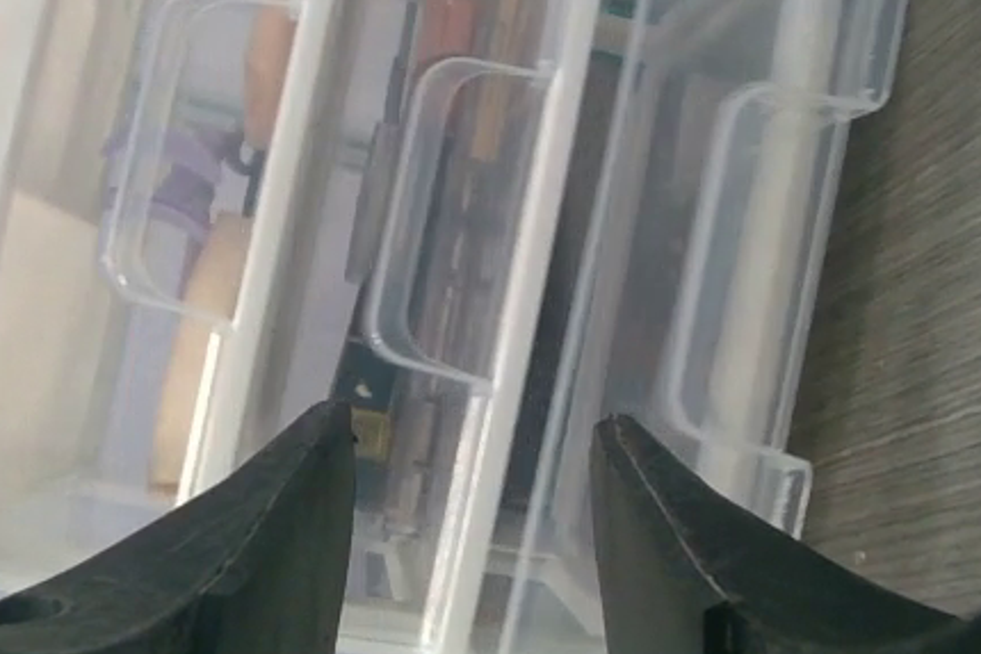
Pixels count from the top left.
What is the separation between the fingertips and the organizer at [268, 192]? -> About 8.3 centimeters.
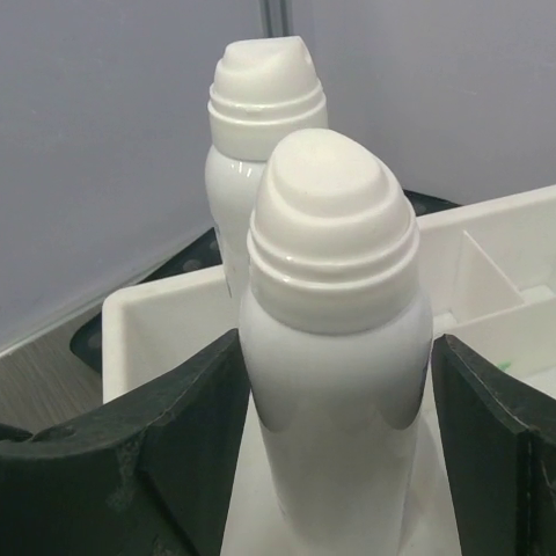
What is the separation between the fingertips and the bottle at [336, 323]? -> About 5.5 centimeters.
